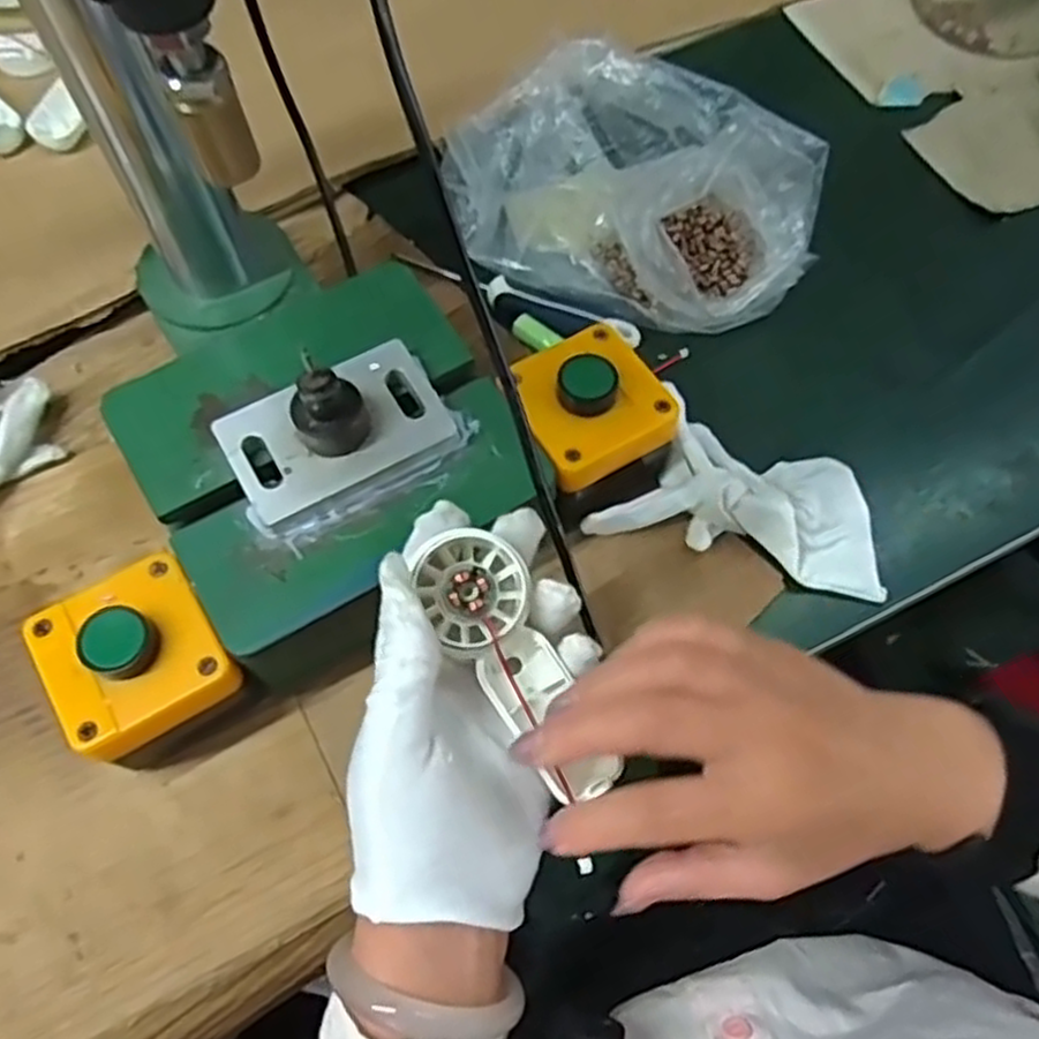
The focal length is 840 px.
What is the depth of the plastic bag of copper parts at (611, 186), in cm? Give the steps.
Edges: (456, 129), (812, 257)
Physical size ≈ 21.5 cm
Size in pixels = √((812 - 456)² + (257 - 129)²) = 378 px
Distance from the camera = focal length · physical size / size in pixels = 840 · 21.5 / 378 = 47.8 cm
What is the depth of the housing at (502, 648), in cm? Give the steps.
Edges: (447, 530), (577, 802)
Physical size ≈ 11.3 cm
Size in pixels = √((577 - 447)² + (802 - 530)²) = 301 px
Distance from the camera = focal length · physical size / size in pixels = 840 · 11.3 / 301 = 31.5 cm
